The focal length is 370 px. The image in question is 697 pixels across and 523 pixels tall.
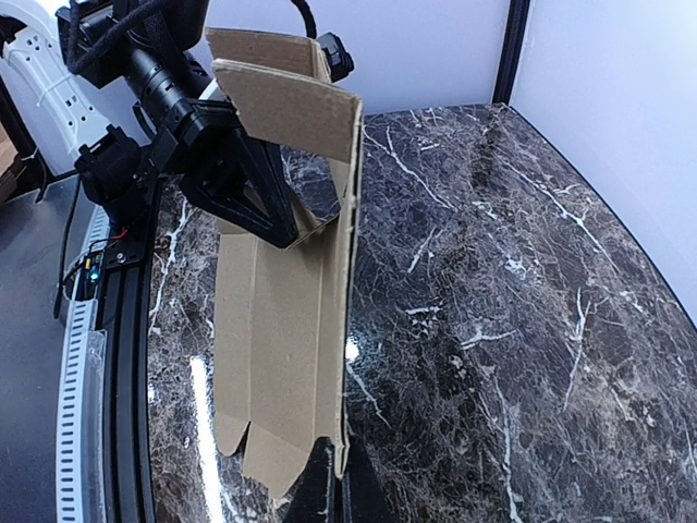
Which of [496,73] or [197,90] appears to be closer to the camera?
[197,90]

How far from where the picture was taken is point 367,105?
704mm

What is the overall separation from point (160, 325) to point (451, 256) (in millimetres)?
364

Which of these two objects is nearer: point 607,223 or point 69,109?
point 69,109

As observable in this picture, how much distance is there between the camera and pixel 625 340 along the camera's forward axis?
362 mm

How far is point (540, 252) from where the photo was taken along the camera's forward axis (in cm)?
45.3

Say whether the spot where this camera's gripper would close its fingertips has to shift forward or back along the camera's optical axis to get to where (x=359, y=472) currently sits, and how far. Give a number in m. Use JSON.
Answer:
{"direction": "back", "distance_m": 0.020}

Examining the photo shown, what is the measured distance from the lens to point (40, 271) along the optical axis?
1.506 ft

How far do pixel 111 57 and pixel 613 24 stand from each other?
2.219 ft

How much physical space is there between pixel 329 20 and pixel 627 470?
77.2 cm

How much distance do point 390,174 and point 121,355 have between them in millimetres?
449

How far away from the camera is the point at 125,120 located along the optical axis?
0.54 m

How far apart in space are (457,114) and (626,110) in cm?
32.8

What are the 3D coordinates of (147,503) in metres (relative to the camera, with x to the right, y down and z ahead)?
(-0.185, 0.234, 0.277)

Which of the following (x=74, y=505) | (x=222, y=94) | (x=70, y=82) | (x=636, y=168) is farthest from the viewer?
(x=636, y=168)

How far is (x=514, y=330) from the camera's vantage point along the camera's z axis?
0.39 metres

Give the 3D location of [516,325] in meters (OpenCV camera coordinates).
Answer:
(0.203, 0.071, 0.388)

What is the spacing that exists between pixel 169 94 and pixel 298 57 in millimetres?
148

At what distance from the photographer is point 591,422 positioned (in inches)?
12.13

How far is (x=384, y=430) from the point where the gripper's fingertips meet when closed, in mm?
260

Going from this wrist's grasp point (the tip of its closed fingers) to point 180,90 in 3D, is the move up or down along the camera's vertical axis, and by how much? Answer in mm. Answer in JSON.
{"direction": "up", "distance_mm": 170}

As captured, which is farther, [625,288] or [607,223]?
[607,223]

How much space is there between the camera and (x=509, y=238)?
469mm

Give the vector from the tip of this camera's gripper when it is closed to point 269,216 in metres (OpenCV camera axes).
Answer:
(-0.048, -0.084, 0.158)

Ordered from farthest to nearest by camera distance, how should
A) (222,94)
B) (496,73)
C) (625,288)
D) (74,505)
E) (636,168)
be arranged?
(496,73) → (636,168) → (625,288) → (74,505) → (222,94)

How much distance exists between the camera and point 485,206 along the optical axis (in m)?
0.51

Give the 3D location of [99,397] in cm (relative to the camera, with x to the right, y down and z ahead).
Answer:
(-26.8, 15.1, 34.2)
